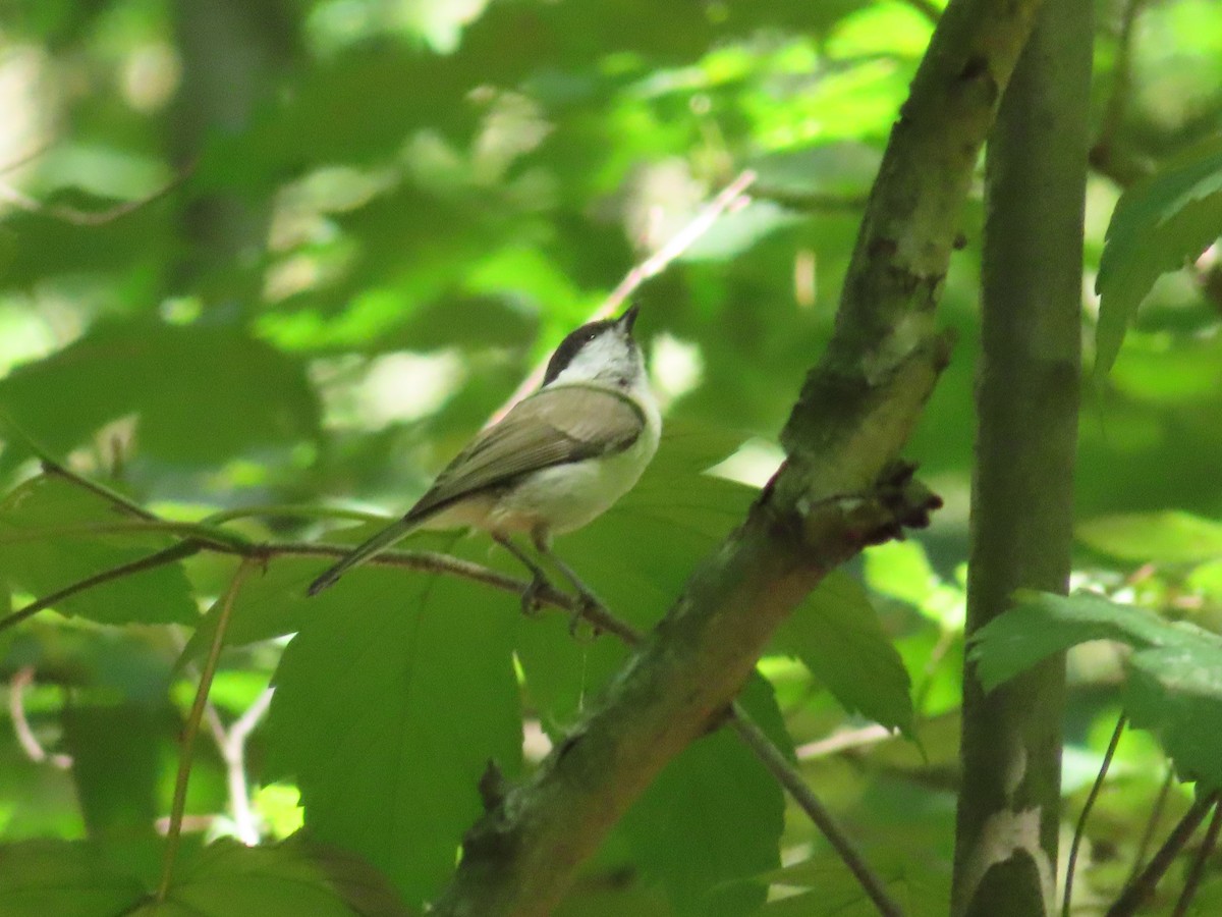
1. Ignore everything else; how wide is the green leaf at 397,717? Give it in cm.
6.8
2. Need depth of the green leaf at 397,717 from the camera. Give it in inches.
17.8
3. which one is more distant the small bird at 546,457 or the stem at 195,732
small bird
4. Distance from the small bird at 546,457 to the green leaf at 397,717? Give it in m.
0.132
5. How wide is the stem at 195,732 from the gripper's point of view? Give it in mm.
3
